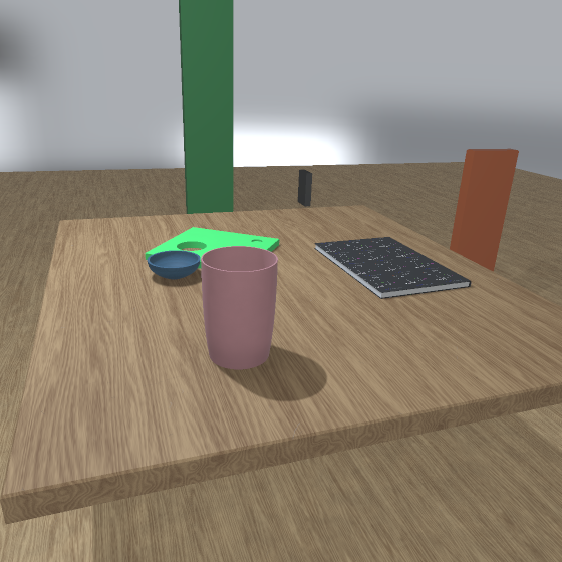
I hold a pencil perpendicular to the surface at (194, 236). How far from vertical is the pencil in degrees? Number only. 1
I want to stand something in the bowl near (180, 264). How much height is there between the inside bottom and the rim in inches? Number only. 1
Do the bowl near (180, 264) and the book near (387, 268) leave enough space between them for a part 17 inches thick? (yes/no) No.
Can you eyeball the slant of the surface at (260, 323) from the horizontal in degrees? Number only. 87
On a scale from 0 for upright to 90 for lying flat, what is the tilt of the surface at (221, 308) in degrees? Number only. 1
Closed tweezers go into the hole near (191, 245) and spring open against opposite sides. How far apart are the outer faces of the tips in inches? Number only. 2
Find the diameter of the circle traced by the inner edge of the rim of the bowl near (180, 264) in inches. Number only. 3
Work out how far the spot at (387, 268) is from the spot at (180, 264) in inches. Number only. 14
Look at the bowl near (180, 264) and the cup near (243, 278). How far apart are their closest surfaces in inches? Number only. 7
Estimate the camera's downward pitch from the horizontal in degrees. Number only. 22
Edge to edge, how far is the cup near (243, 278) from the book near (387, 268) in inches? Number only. 9
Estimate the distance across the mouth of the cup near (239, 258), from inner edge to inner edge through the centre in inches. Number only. 3
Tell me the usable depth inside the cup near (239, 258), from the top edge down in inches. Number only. 5
